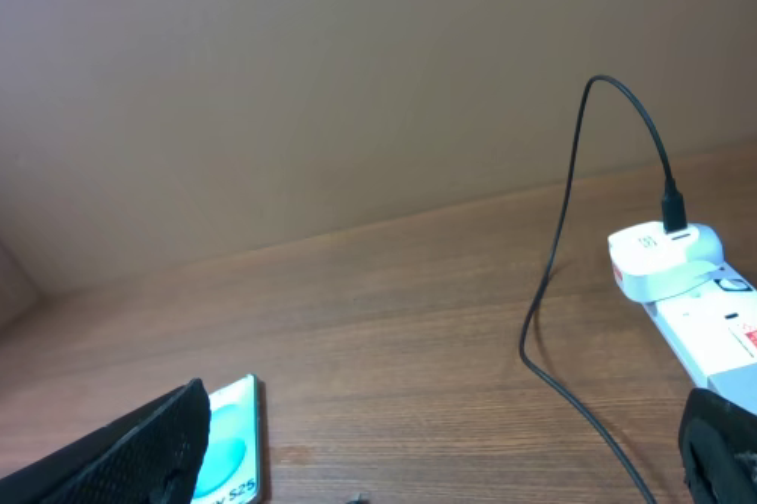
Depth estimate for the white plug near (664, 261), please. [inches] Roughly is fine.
The depth is 12 inches.

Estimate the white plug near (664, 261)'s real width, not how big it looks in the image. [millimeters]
Probably around 70 millimeters.

